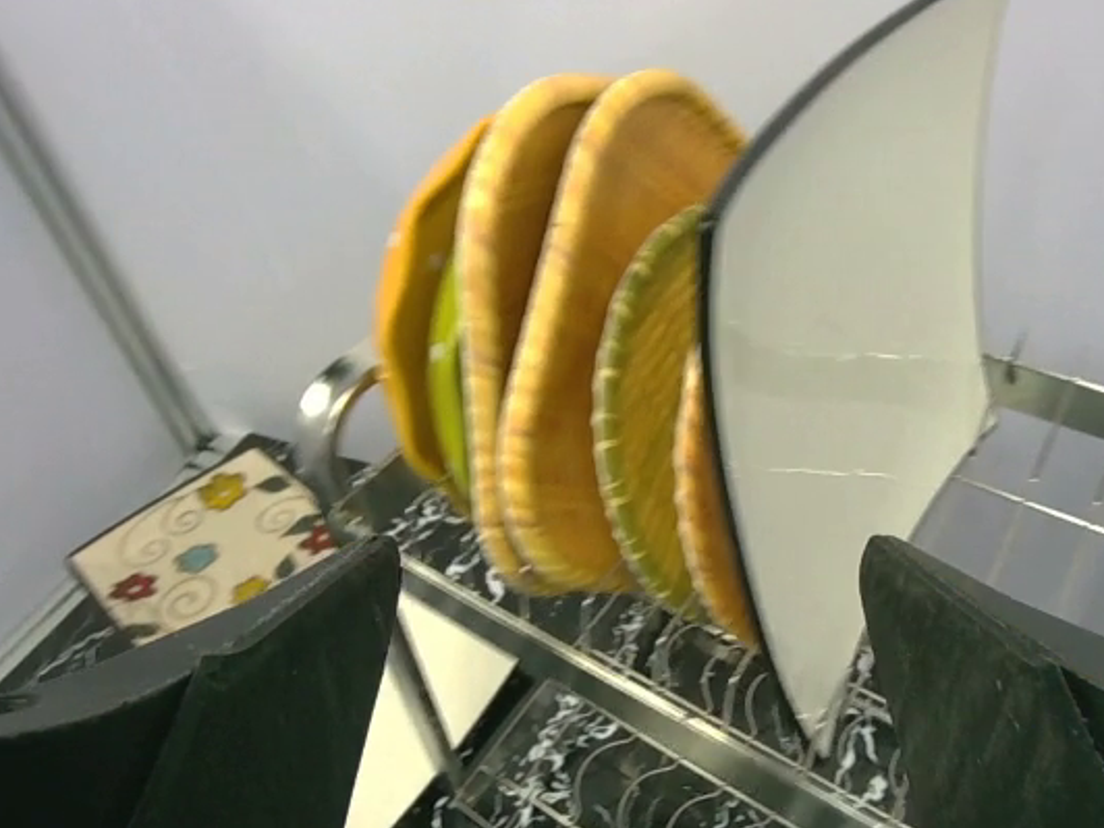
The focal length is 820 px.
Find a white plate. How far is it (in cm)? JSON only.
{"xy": [847, 395], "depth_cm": 27.8}
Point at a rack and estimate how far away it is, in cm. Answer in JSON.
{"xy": [1100, 494], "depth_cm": 59.0}
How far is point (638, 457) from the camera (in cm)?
29.0
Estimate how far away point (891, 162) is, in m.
0.263
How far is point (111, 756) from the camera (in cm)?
6.8
